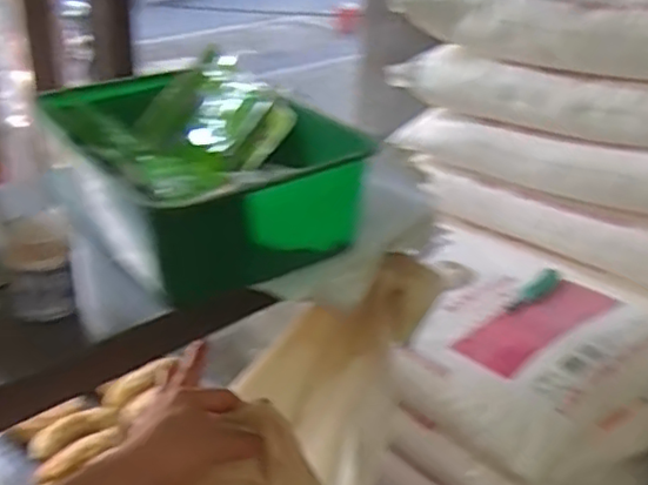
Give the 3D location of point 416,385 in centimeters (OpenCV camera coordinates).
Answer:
(14.0, 22.1, 115.1)

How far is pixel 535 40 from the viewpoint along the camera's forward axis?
134.8cm

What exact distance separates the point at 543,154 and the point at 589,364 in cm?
44.6

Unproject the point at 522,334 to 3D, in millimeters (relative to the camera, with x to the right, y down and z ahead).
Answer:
(314, 147, 1212)

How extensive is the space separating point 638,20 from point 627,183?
26.5cm

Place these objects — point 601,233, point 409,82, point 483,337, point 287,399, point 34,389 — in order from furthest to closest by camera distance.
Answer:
point 409,82
point 601,233
point 483,337
point 287,399
point 34,389

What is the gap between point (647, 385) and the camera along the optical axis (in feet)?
3.877

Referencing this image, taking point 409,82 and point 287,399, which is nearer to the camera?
point 287,399

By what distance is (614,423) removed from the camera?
3.799 ft

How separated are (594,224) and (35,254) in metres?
1.085

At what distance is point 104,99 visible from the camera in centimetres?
73.2

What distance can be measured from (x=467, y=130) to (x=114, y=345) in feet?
3.837

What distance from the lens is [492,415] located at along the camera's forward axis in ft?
3.550

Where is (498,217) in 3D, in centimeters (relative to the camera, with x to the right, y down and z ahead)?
(33.6, -4.9, 148.0)

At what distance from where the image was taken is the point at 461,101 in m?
1.536

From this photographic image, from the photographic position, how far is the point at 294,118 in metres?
0.680

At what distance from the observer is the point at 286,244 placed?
1.862 ft

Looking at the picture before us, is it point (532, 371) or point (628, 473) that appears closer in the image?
point (532, 371)

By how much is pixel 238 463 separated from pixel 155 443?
0.087 metres

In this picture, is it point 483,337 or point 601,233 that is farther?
point 601,233

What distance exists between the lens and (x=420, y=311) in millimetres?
723

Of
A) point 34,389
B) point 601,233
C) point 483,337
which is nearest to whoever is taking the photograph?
point 34,389

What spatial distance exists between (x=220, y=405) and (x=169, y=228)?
0.515 feet
